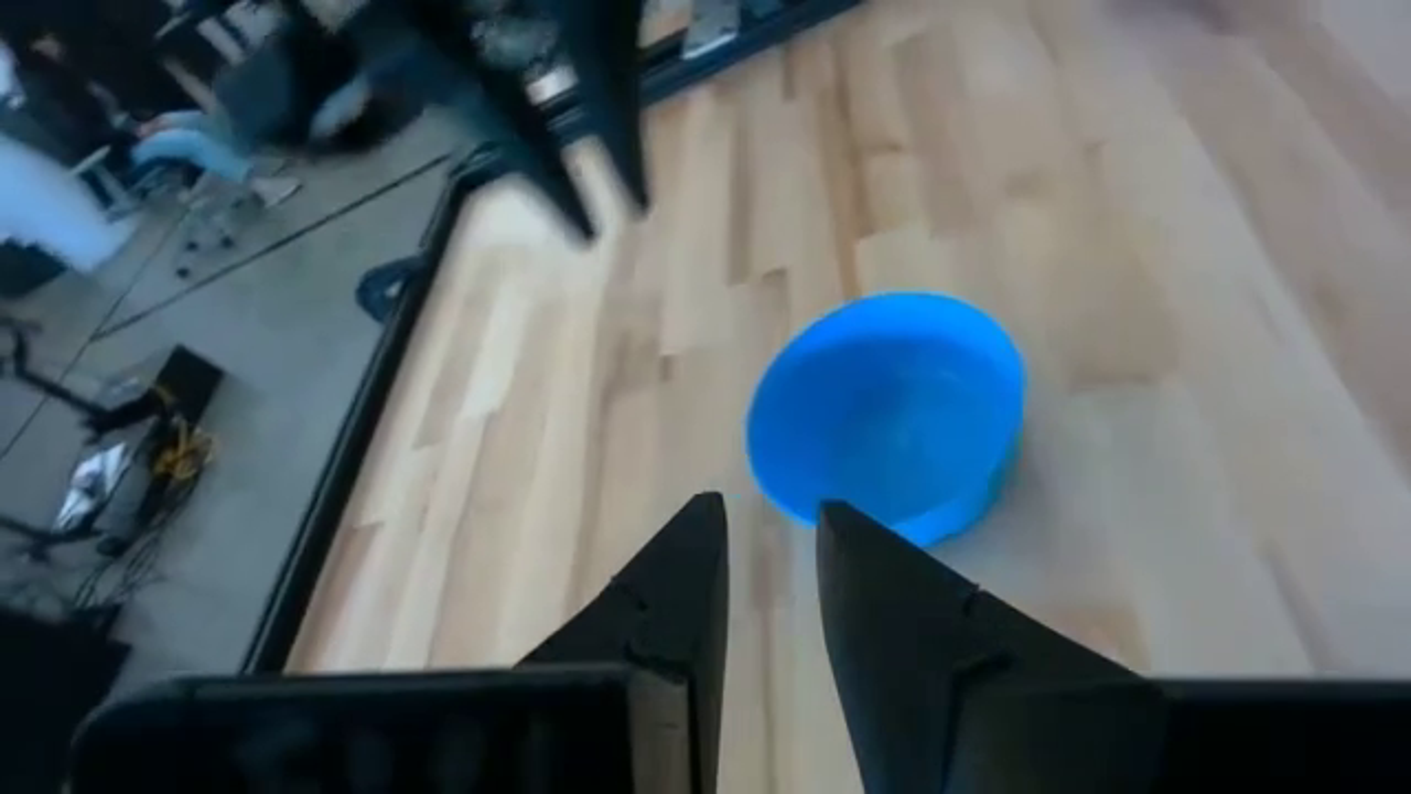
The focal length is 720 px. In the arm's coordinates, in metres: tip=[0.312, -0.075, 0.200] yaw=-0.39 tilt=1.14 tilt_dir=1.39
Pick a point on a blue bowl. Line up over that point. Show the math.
Blue bowl: at (885, 420)
Going straight down, the gripper lands: below the picture
Error right in the picture ≈ -0.002 m
Error up in the picture ≈ 0.162 m
Picture right, in the arm's axes = (cos(yaw), sin(yaw)) = (cos(-0.39), sin(-0.39)) = (0.925, -0.380)
Picture up, in the arm's axes = (-sin(yaw), cos(yaw)) = (0.380, 0.925)
Move = error right × picture right + error up × picture up = -0.002 × (0.925, -0.380) + 0.162 × (0.380, 0.925) = (0.060, 0.151) m
New position = tip + move = (0.312, -0.075) + (0.060, 0.151) = (0.372, 0.076) m
Distance to move = √(0.060² + 0.151²) = 0.162 m
Lined up before moving (within 0.02 m)? 0.162 ≥ 0.02, so no
